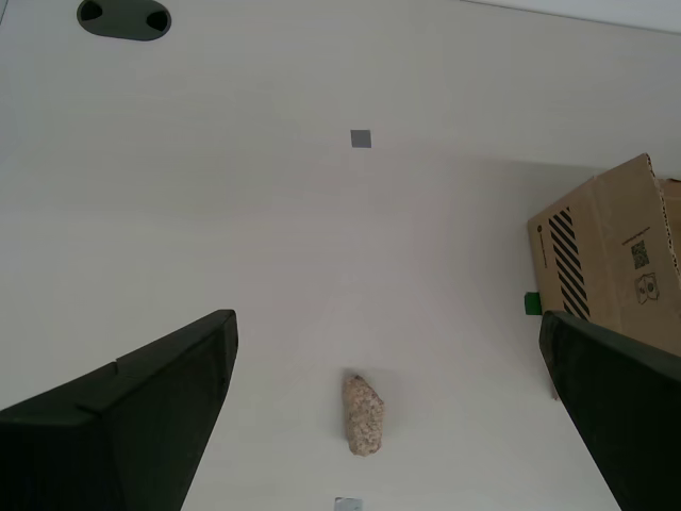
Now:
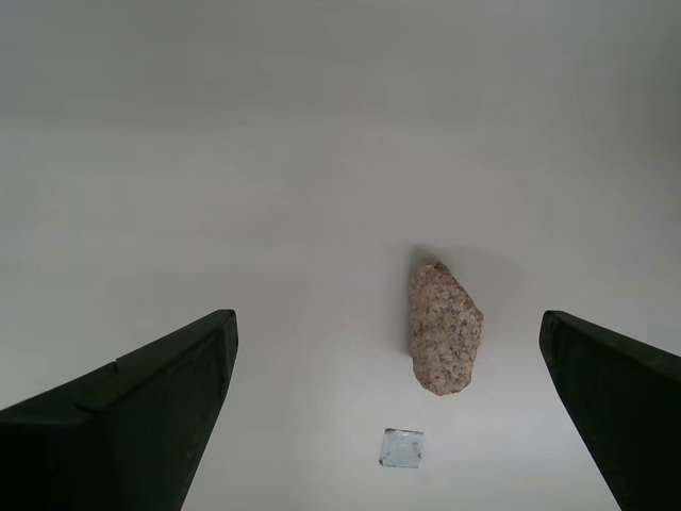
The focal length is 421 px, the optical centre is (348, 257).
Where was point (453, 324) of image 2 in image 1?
[367, 409]
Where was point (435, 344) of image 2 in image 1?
[358, 423]
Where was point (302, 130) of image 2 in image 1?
[276, 305]
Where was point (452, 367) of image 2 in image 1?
[368, 436]
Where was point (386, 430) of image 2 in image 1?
[336, 498]
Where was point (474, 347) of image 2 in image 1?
[379, 421]
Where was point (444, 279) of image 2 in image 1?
[360, 383]
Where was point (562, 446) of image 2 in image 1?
[459, 504]
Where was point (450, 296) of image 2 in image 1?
[364, 392]
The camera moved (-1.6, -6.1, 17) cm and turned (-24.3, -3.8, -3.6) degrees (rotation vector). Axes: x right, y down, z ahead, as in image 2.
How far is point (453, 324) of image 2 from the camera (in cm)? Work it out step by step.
In image 1: (367, 409)
Lens distortion: small
With the camera's turn undone = (367, 409) rotated by (24.3, 3.8, 3.6) degrees = (390, 226)
Parallax in y = 226 - 324 = -98 px
Pixels from centre = 226 - 257 = -31 px
Depth = (focal length × move down - pixels from centre × move ahead) / parallax = (421 × (-6.1) - (-31) × 17) / (-98) = (-2568.1 - (-527)) / (-98) = -2041.1 / (-98) = 20.8 cm
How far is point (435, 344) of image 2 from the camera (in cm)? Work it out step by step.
In image 1: (358, 423)
Lens distortion: small
With the camera's turn undone = (358, 423) rotated by (24.3, 3.8, 3.6) degrees = (380, 238)
Parallax in y = 238 - 344 = -106 px
Pixels from centre = 238 - 257 = -19 px
Depth = (focal length × move down - pixels from centre × move ahead) / parallax = (421 × (-6.1) - (-19) × 17) / (-106) = (-2568.1 - (-323)) / (-106) = -2245.1 / (-106) = 21.2 cm
